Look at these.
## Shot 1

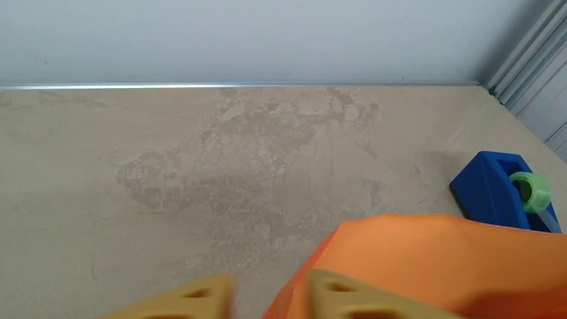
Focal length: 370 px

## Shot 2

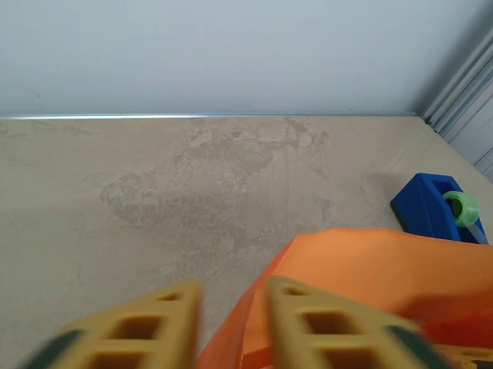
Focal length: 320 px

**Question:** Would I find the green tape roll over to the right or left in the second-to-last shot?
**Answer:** right

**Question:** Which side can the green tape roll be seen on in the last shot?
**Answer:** right

